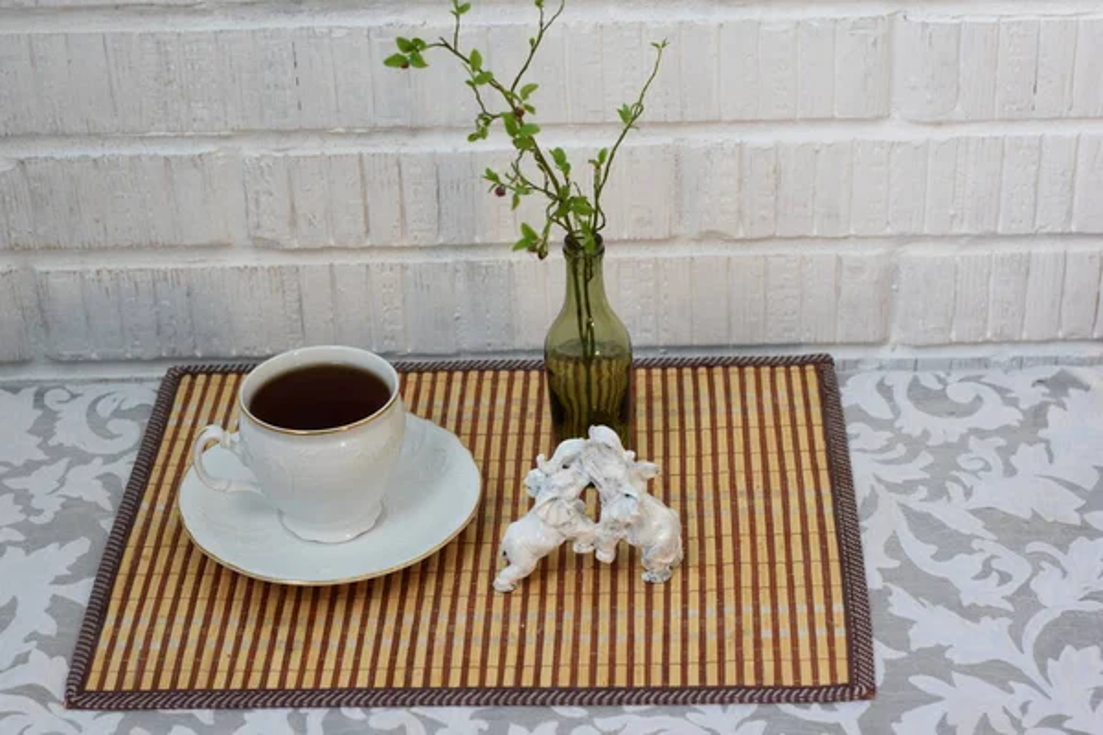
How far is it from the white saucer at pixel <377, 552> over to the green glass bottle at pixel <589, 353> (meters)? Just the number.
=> 0.17
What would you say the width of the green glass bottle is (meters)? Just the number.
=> 0.05
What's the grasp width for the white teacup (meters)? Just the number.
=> 0.10
